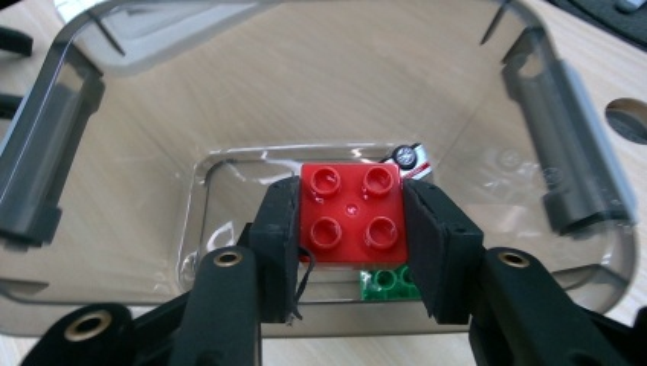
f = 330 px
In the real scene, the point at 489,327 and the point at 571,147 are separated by 4.1 inches, point to point.
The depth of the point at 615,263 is 4.3 inches.
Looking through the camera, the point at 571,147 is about 5.2 inches away.
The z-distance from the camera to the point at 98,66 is 7.0 inches.
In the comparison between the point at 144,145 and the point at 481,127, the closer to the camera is the point at 481,127.
